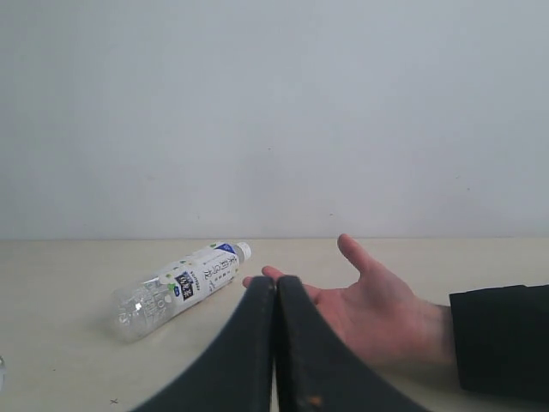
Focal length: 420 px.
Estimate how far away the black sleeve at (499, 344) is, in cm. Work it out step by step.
Actual span ~ 7.9 cm
Edges: (499, 288), (499, 395)
Apparent span = 395 - 288 = 107 px
Depth = focal length * actual span / apparent span = 420 * 7.9 / 107 = 31.0 cm
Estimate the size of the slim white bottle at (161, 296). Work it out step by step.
Actual span ~ 21.5 cm
Edges: (112, 321), (250, 252)
Apparent span = sqrt((250 - 112)**2 + (321 - 252)**2) = 154 px
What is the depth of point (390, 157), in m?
0.654
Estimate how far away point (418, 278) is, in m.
0.576
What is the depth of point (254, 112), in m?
0.684
